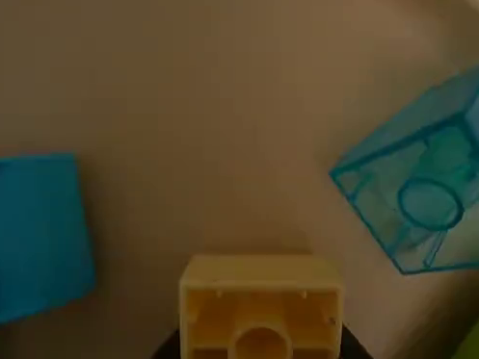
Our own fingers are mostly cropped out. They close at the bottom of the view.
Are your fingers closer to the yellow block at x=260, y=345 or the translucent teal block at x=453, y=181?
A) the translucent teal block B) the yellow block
B)
